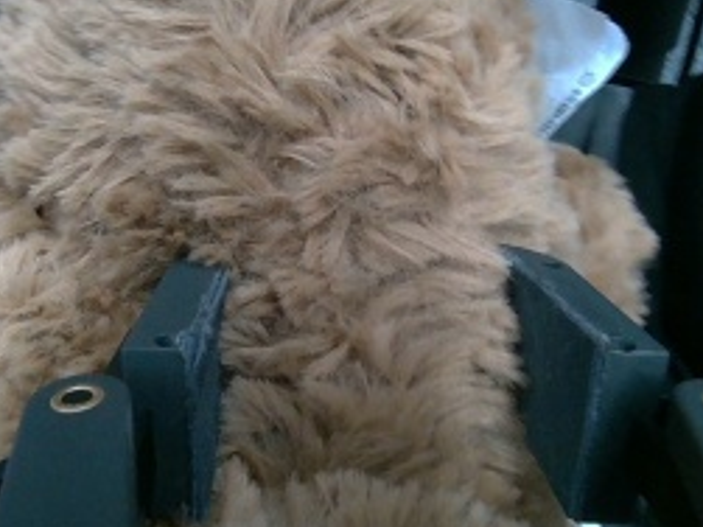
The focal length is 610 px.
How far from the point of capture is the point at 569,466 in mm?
80

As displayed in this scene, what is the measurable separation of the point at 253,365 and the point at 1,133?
69mm

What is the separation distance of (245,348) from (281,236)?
0.02 metres

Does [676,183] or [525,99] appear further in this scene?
[676,183]

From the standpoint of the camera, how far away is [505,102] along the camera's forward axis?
10.0 centimetres

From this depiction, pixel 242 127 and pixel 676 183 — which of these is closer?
pixel 242 127

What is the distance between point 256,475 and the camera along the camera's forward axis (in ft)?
0.29

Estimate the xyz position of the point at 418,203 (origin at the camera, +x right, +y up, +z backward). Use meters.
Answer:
(0.010, 0.009, -0.095)

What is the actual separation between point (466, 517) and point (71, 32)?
105mm

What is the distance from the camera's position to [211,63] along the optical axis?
0.10 m

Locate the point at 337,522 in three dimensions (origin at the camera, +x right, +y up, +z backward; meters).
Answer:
(-0.002, -0.035, -0.082)

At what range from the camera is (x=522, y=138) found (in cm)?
10.0

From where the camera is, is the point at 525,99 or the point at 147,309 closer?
the point at 147,309

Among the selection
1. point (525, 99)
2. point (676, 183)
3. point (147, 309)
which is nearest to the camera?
point (147, 309)

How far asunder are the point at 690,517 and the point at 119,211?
87 millimetres

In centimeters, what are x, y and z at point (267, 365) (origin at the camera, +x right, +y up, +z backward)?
(-1.3, -1.5, -9.0)

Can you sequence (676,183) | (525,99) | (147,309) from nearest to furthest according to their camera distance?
1. (147,309)
2. (525,99)
3. (676,183)

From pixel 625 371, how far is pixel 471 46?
57mm

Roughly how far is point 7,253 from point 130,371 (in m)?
0.05

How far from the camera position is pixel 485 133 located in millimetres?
98

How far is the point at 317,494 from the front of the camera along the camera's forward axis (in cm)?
8.5

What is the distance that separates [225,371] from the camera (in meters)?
0.09

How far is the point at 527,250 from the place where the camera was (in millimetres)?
97
